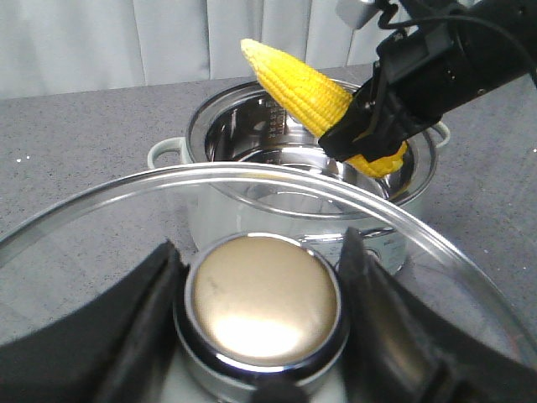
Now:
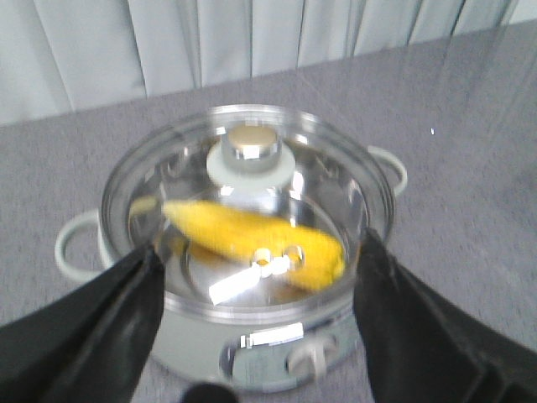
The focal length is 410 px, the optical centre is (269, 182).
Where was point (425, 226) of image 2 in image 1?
[462, 201]
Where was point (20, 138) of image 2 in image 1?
[101, 102]
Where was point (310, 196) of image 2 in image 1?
hidden
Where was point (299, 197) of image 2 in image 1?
hidden
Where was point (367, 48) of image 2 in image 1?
hidden
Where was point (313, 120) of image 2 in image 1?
hidden
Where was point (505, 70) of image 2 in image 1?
out of view
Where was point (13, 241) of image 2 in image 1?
[94, 178]
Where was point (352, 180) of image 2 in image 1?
hidden
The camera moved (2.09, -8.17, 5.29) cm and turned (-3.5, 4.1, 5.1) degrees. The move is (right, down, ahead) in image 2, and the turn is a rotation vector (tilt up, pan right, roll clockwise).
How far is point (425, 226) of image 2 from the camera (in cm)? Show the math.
Same point in image 1: (462, 201)
Lens distortion: small
With the camera's turn undone = (462, 201) rotated by (3.5, -4.1, -5.1) degrees = (427, 160)
Parallax in y = 160 - 226 = -66 px
Pixels from centre = 160 - 182 = -22 px
Depth = (focal length · move down - pixels from centre · move ahead) / parallax = (410 · (-8.17) - (-22) · 5.29) / (-66) = (-3349.7 - (-116.38)) / (-66) = -3233.32 / (-66) = 49.0 cm
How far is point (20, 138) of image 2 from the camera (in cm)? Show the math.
Same point in image 1: (101, 102)
Lens distortion: small
With the camera's turn undone = (101, 102) rotated by (3.5, -4.1, -5.1) degrees = (55, 90)
Parallax in y = 90 - 138 = -48 px
Pixels from centre = 90 - 182 = -92 px
Depth = (focal length · move down - pixels from centre · move ahead) / parallax = (410 · (-8.17) - (-92) · 5.29) / (-48) = (-3349.7 - (-486.68)) / (-48) = -2863.02 / (-48) = 59.6 cm
